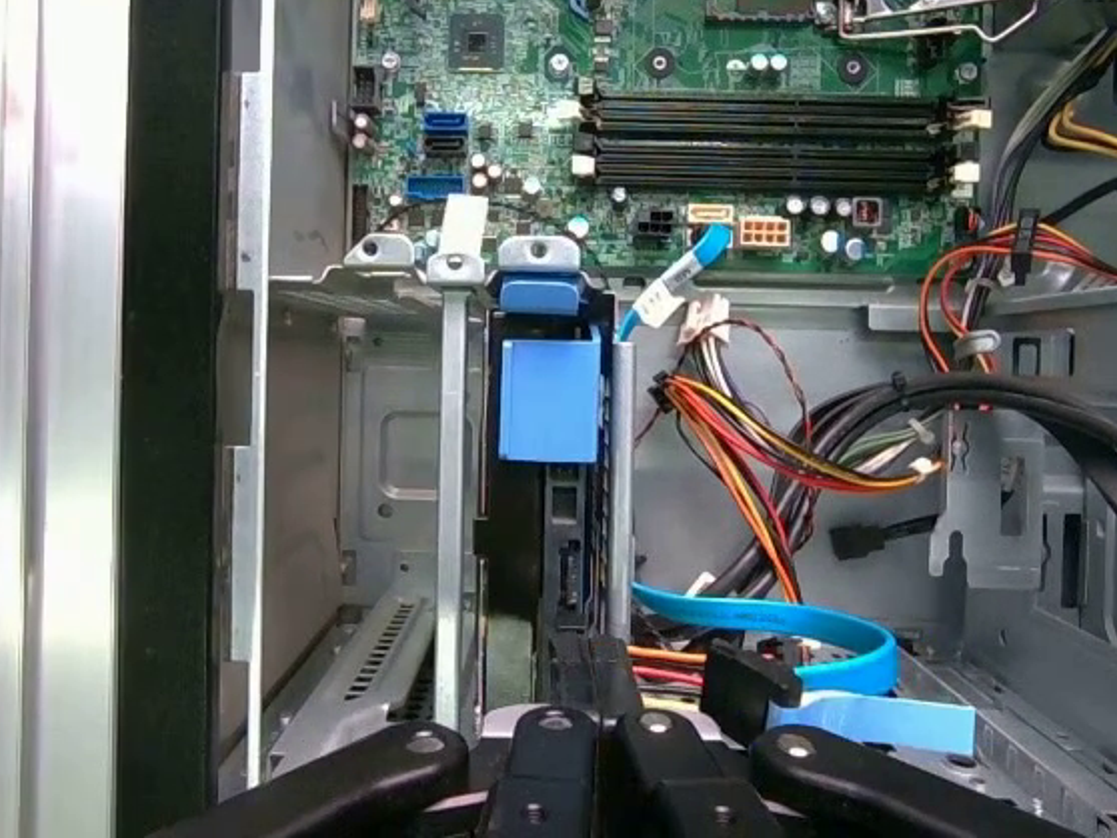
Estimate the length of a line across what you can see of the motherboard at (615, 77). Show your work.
Real size ~ 24.6 cm
Opposite edges: (353, 77), (981, 77)
Size in the image = 981 - 353 = 628 px
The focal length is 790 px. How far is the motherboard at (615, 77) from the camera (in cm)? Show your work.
Depth = focal length * real size / size in the image = 790 * 24.6 / 628 = 30.9 cm
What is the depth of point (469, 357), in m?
0.180
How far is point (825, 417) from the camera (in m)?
0.283
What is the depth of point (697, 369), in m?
0.316
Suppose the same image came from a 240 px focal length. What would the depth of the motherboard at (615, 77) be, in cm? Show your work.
Depth = focal length * real size / size in the image = 240 * 24.6 / 628 = 9.4 cm
